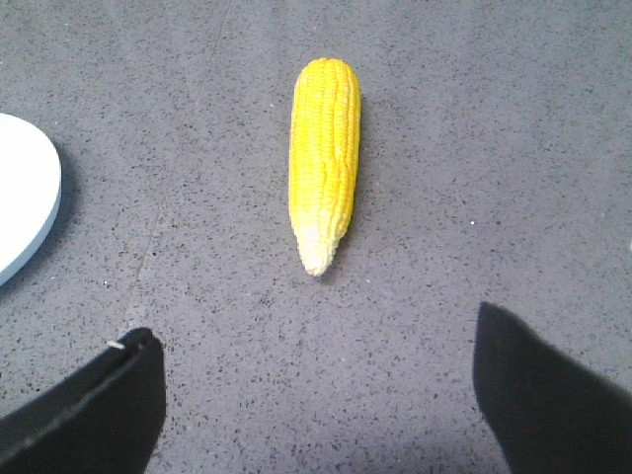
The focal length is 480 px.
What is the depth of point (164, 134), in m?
0.395
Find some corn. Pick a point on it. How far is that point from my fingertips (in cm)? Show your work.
Where the fingertips would meet: at (325, 358), depth ~ 11.7 cm
Corn: at (326, 113), depth ~ 33.9 cm
Ahead = object depth - fingertip depth = 33.9 - 11.7 = 22.2 cm
Right of the fingertips ~ 0.6 cm
Down from the fingertips ~ -11.0 cm
Total distance = sqrt(ahead**2 + right**2 + down**2) = sqrt(22.2**2 + 0.6**2 + (-11.0)**2) = 24.8 cm
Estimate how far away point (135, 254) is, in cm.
32.8
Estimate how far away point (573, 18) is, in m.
0.485
